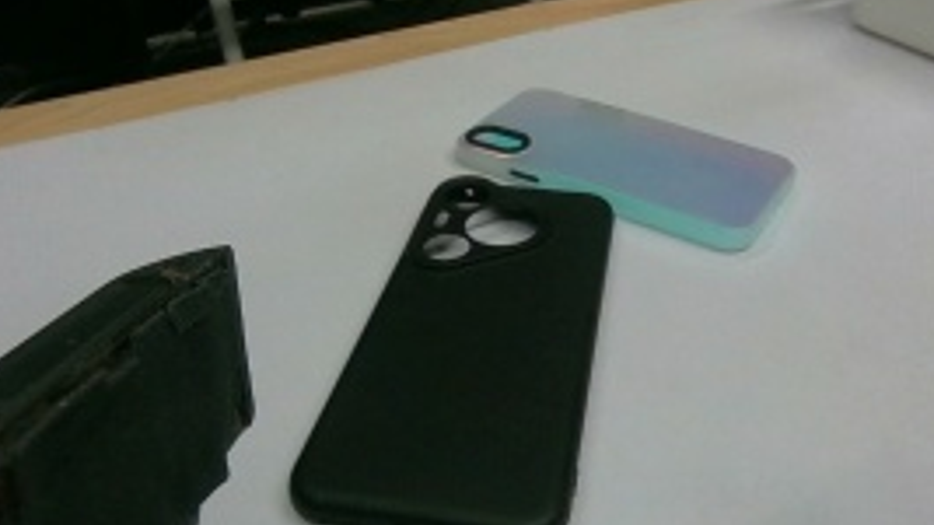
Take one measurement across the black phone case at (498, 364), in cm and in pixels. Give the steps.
True size ≈ 7.4 cm
Edges: (358, 344), (586, 378)
Apparent size = √((586 - 358)² + (378 - 344)²) = 231 px
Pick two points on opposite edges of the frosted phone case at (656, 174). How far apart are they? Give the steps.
True size ≈ 14.1 cm
Edges: (481, 124), (774, 209)
Apparent size = √((774 - 481)² + (209 - 124)²) = 305 px
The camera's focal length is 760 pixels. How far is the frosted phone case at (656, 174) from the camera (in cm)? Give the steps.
Distance = focal length × true size / apparent size = 760 × 14.1 / 305 = 35.1 cm
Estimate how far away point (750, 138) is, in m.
0.38
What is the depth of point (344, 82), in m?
0.43
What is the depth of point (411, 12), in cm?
216.6
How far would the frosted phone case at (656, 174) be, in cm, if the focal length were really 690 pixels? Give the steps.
Distance = focal length × true size / apparent size = 690 × 14.1 / 305 = 31.9 cm
